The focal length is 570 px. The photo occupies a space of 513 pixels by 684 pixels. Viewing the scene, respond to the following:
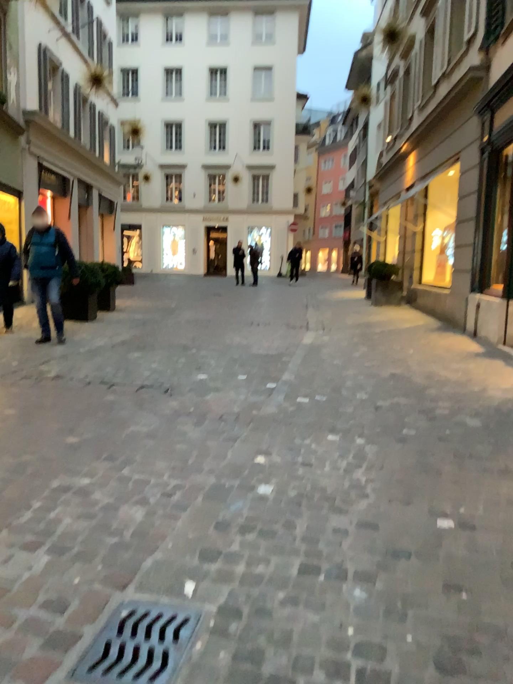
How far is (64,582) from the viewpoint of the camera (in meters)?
2.19

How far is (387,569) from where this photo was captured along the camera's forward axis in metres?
2.34

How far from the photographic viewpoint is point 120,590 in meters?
2.14

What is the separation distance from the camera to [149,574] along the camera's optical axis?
7.43 feet

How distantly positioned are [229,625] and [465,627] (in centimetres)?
82

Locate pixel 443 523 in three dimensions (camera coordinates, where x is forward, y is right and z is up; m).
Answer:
(2.74, 0.91, -0.92)

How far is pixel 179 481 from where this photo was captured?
3191 millimetres

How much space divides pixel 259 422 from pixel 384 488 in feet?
4.49

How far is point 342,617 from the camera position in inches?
79.8

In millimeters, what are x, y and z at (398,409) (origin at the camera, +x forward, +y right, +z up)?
(4758, 1199, -625)

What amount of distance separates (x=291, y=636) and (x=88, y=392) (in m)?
3.47

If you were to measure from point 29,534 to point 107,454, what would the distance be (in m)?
1.03

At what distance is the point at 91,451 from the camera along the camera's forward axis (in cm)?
362

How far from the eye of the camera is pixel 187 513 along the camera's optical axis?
281 cm

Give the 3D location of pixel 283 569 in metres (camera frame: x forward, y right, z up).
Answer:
(2.34, 0.11, -0.97)

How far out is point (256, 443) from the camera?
3848 millimetres
